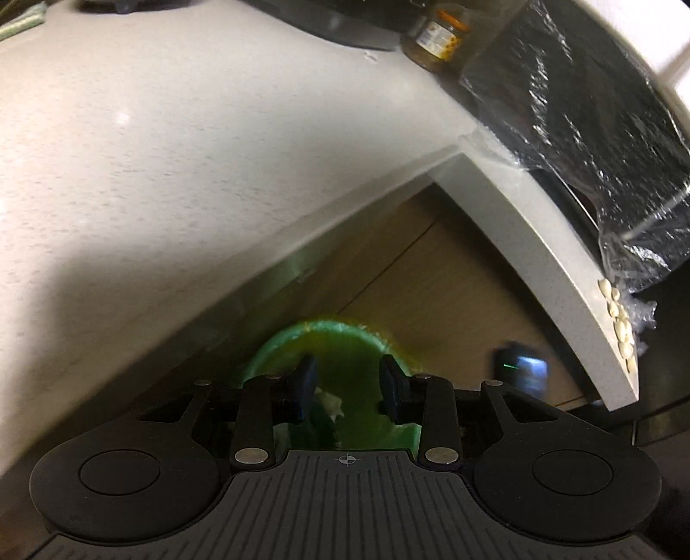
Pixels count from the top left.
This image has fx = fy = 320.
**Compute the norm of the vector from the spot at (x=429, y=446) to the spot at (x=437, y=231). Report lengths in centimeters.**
36.2 cm

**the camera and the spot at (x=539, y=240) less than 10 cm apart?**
No

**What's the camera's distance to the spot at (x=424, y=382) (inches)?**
4.0 in

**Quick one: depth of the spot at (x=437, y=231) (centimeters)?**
39.7 cm

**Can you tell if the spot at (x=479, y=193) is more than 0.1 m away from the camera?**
Yes

